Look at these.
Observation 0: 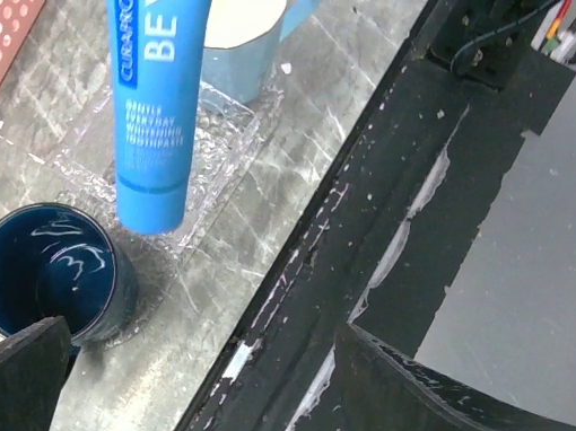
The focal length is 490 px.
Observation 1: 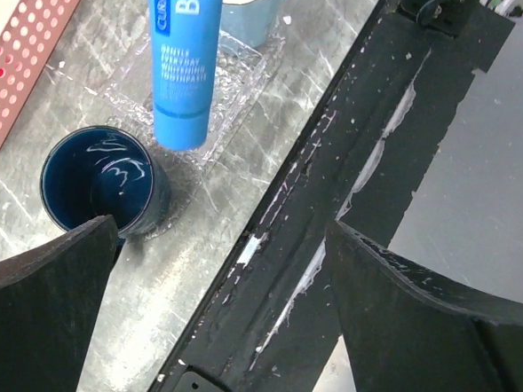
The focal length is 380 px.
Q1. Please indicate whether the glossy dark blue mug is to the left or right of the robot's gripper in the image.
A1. left

